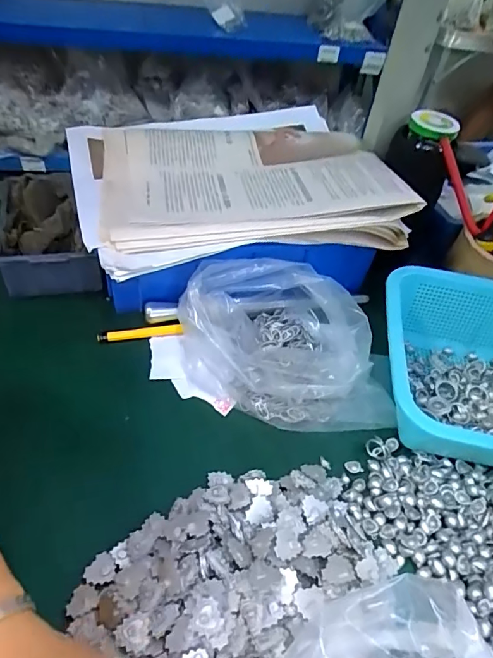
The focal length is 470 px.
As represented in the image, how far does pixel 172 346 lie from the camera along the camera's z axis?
0.433 metres

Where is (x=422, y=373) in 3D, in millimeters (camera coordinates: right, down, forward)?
(168, 43, 444)

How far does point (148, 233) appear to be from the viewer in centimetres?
38.6

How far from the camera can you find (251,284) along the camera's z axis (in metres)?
0.434

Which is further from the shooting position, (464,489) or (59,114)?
(59,114)

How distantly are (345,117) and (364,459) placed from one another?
63.27 inches

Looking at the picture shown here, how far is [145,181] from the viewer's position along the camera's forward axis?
453mm

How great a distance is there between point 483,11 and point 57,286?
1.554 metres

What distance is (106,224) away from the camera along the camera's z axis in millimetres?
401

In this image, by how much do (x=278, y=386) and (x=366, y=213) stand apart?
0.169 metres

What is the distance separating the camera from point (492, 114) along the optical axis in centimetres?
167.9

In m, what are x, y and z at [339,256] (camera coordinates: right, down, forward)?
(0.090, -0.070, 0.451)

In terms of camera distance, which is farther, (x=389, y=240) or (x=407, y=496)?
(x=389, y=240)

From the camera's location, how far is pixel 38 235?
47.8 centimetres

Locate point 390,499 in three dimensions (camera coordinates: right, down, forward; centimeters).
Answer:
(11.0, 13.0, 35.5)

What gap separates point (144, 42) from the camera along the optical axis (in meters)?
2.109

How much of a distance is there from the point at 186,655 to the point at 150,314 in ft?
0.919

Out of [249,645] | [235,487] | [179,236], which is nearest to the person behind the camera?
[249,645]

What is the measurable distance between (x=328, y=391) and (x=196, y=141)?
28.8 centimetres

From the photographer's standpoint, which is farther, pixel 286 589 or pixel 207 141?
pixel 207 141

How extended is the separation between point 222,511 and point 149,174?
0.320m

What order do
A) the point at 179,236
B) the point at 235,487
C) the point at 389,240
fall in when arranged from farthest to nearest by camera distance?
the point at 389,240 → the point at 179,236 → the point at 235,487

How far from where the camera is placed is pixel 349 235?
1.386ft
